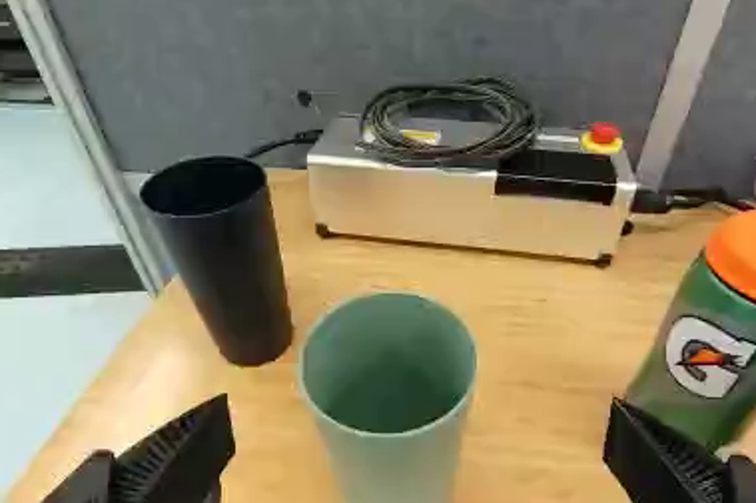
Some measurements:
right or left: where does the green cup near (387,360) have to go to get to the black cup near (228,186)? left
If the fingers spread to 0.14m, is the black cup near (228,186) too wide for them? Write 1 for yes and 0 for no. 0
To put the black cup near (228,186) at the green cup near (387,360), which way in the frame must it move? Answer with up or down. down
